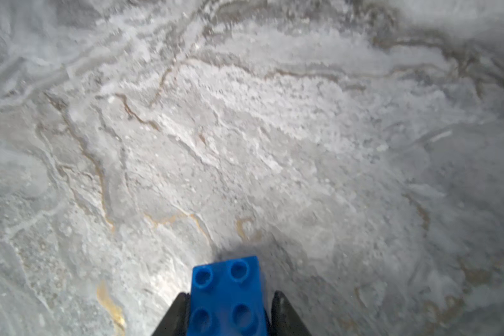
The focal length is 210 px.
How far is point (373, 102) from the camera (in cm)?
11.0
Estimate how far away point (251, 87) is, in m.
0.12
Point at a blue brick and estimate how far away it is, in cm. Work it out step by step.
Position in the image: (227, 327)
Edges: (190, 314), (263, 305)
Size in the image = √((263 - 190)² + (314 - 305)²) = 74 px
Real size ≈ 3.0 cm
Depth = focal length · real size / size in the image = 210 · 3.0 / 74 = 8.5 cm
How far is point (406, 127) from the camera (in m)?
0.10
